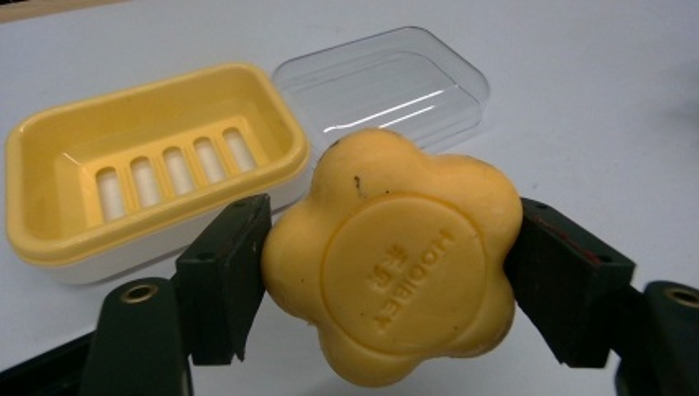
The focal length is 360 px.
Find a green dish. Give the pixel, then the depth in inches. I don't see any green dish in this image.
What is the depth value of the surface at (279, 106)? 10.4 in
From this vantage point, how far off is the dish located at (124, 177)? 10.3 in
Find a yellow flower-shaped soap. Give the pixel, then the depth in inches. (394, 263), 3.1 in
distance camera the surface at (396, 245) 3.1 in
